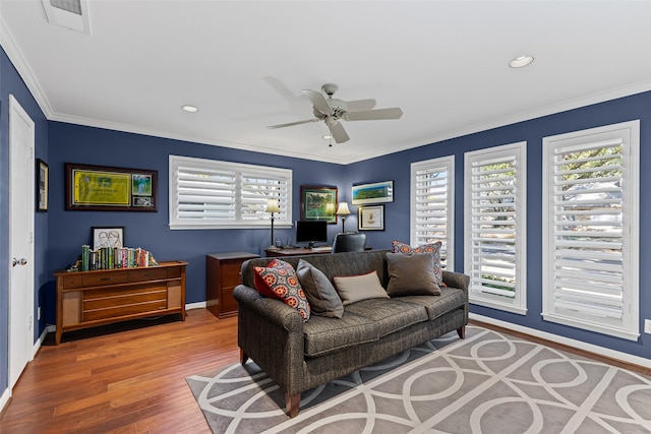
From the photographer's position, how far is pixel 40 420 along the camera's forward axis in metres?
2.01

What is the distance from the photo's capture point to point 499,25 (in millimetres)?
1968

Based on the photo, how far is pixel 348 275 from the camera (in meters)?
3.19

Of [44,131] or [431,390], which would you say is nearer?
[431,390]

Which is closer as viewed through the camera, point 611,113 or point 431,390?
point 431,390

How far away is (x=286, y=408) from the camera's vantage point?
212 cm

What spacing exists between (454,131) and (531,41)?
212 centimetres

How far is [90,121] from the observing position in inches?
148

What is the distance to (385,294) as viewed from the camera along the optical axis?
10.4 ft

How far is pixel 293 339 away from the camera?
6.64 feet

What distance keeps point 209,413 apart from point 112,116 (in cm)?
340

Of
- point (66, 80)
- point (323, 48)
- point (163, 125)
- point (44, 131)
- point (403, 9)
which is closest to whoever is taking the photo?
point (403, 9)

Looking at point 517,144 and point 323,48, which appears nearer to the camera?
point 323,48

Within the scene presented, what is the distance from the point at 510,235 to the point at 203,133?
417cm

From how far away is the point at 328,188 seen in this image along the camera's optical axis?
596 centimetres

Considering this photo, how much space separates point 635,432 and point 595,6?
2556 mm

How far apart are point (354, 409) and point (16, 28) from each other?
10.9 ft

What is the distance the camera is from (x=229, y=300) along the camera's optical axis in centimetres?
418

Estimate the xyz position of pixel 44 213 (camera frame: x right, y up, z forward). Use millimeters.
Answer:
(-3022, 33, 3357)

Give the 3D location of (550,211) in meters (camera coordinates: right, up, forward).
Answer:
(2.40, 0.05, 3.33)

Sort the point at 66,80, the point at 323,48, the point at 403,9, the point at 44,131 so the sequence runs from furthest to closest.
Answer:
the point at 44,131 > the point at 66,80 > the point at 323,48 > the point at 403,9

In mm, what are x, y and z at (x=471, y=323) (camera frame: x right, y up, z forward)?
(1831, -1340, 3920)

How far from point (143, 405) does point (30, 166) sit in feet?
7.53
